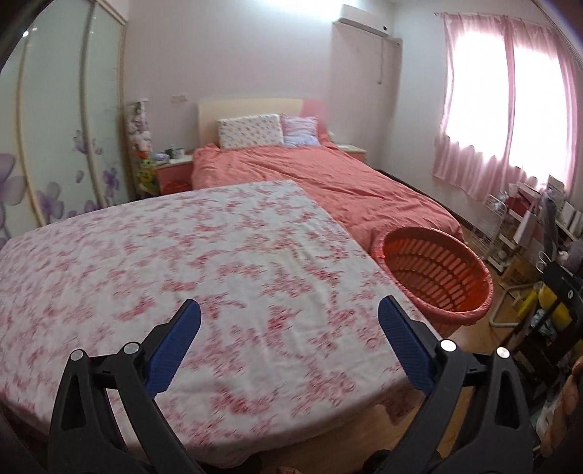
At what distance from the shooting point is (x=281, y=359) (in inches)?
8.38

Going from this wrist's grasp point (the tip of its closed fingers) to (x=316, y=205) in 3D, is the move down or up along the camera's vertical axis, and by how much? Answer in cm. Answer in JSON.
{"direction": "up", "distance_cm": 11.1}

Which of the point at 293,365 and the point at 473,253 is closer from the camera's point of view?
the point at 293,365

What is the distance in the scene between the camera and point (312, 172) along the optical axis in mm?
1622

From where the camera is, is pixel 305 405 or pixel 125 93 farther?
pixel 125 93

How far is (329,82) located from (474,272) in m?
2.851

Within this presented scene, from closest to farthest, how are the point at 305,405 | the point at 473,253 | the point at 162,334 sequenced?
1. the point at 162,334
2. the point at 305,405
3. the point at 473,253

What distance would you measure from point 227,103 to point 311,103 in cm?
101.0

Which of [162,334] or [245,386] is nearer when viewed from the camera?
[162,334]

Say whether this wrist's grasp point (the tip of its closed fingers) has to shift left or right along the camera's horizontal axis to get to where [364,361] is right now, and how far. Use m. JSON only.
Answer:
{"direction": "right", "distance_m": 0.081}

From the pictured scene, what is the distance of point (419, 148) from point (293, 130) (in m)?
1.719

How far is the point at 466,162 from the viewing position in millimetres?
1839

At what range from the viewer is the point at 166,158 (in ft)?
6.434

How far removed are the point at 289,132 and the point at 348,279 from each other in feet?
7.704

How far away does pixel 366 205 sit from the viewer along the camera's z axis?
1.108 meters

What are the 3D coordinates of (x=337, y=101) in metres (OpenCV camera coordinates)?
(0.610, -1.787, 2.521)

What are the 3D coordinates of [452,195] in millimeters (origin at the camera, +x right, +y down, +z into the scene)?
(1968, -513, 2188)

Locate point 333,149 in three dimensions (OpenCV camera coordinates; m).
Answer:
(0.462, -0.946, 2.269)

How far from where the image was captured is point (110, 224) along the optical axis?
42.1 cm

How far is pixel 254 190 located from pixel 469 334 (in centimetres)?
140.5

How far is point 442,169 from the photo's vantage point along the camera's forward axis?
2211 mm

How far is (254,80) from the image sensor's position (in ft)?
6.816

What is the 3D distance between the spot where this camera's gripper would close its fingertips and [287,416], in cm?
13.3

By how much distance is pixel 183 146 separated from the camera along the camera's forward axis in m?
2.203

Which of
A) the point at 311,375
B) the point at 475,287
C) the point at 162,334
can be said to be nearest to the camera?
the point at 162,334

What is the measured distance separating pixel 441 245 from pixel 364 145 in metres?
2.984

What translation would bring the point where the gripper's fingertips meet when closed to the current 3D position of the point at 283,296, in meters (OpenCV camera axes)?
(-0.009, 0.043, 0.159)
